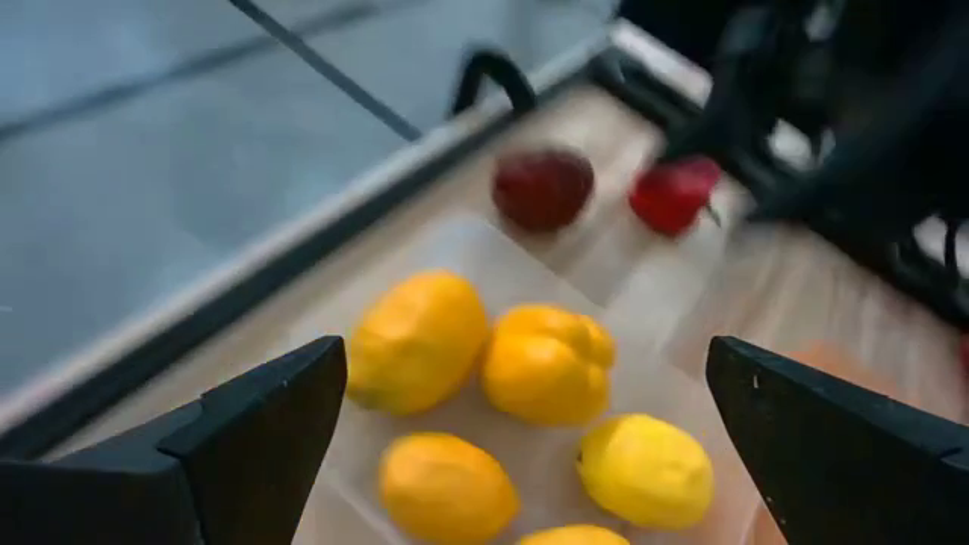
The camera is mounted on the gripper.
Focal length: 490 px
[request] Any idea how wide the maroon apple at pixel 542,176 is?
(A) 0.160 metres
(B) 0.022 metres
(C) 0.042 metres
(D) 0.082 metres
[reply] D
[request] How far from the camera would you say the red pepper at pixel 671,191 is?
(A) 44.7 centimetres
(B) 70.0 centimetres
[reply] A
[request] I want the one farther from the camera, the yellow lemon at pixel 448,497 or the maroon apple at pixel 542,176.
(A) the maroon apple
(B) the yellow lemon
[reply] A
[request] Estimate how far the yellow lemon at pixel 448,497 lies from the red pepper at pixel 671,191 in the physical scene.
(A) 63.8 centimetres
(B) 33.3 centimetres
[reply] B
